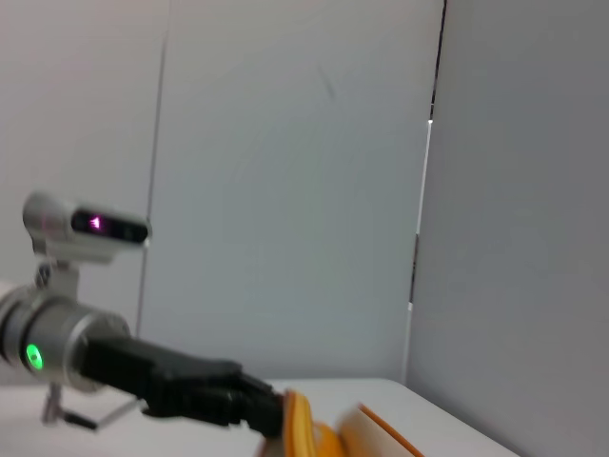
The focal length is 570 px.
depth of the spot at (68, 173): 79 cm
depth of the spot at (593, 345): 65 cm
depth of the spot at (528, 92): 77 cm
depth of the spot at (2, 343): 45 cm
depth of the spot at (96, 34): 78 cm
depth of the spot at (163, 46): 81 cm
range the spot at (68, 173) to the spot at (96, 34): 19 cm
sensor-to-spot at (220, 157) distance: 86 cm
